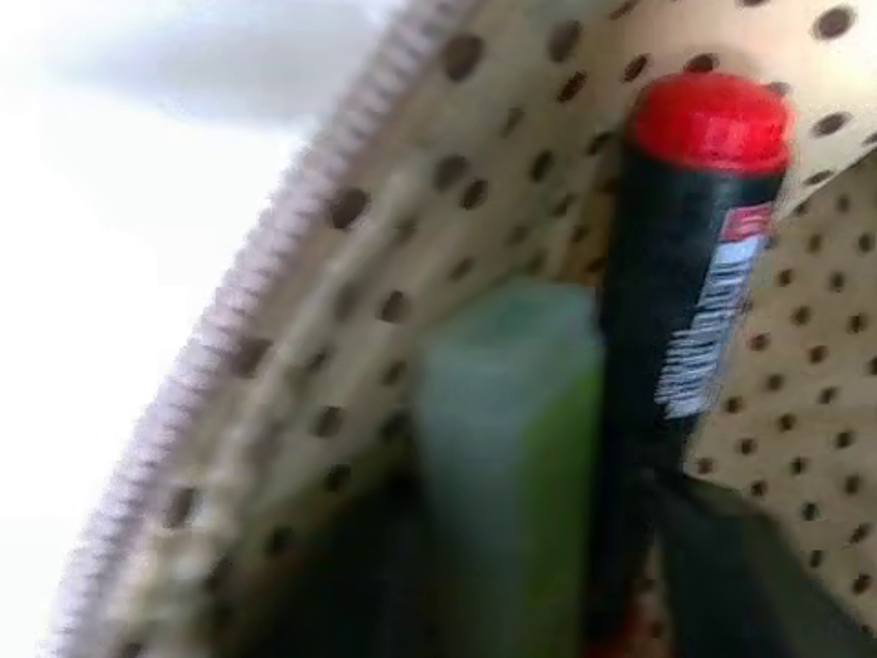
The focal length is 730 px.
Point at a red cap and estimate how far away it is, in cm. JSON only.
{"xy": [697, 121], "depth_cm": 7.5}
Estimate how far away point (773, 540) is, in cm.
7.6
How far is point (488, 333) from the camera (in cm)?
8.3
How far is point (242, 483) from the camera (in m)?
0.068
